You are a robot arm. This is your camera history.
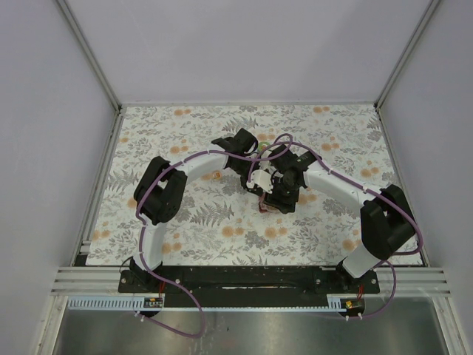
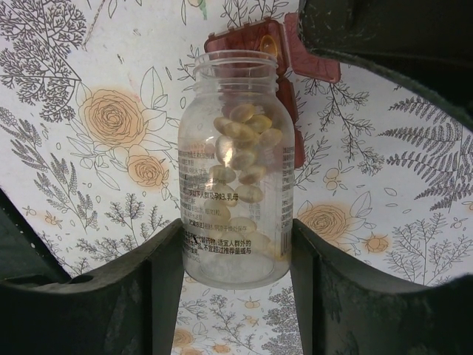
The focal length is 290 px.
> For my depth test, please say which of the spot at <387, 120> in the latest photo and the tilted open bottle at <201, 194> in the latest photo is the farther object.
The spot at <387, 120> in the latest photo.
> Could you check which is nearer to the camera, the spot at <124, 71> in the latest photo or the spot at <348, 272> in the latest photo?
The spot at <348, 272> in the latest photo.
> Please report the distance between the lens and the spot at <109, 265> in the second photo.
7.9 centimetres.
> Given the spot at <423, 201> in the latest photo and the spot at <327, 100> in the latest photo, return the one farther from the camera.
The spot at <423, 201> in the latest photo.
